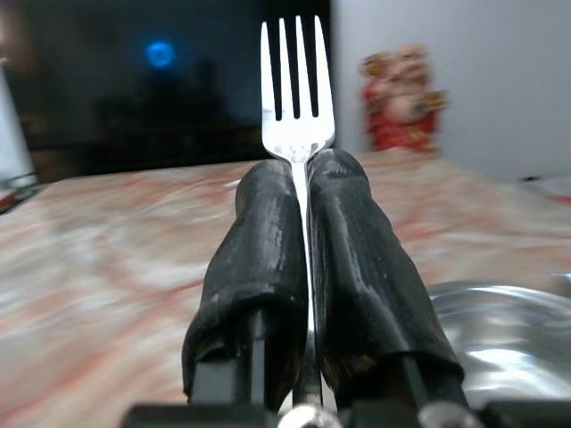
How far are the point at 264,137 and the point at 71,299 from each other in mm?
331

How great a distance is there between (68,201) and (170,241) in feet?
1.386

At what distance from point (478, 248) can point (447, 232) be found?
0.048 metres

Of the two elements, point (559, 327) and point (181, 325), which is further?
point (181, 325)

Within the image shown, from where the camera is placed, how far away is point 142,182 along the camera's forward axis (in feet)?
2.673

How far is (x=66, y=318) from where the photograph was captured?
1.058ft

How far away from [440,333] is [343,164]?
0.045 metres

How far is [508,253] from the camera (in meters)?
0.397

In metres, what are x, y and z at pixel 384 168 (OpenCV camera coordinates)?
(0.232, -0.101, 0.834)

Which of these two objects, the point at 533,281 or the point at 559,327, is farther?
the point at 533,281

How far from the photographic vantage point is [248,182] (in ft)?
0.294

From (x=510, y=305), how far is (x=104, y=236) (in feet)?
1.554

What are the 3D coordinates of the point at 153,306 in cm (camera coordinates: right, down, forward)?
(-12.1, 8.8, 33.4)

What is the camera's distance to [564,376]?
0.211 meters

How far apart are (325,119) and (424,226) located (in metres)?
0.400

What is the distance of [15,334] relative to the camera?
305 mm

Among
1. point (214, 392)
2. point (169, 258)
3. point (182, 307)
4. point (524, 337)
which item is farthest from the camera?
point (169, 258)

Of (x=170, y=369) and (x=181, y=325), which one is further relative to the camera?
(x=181, y=325)

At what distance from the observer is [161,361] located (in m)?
0.266

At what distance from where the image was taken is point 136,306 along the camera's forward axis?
33.5 cm

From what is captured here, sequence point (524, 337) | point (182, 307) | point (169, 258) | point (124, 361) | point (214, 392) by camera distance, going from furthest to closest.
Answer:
1. point (169, 258)
2. point (182, 307)
3. point (124, 361)
4. point (524, 337)
5. point (214, 392)

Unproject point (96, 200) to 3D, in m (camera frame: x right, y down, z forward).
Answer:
(-0.386, -0.024, 0.740)

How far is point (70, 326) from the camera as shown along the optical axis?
1.020ft
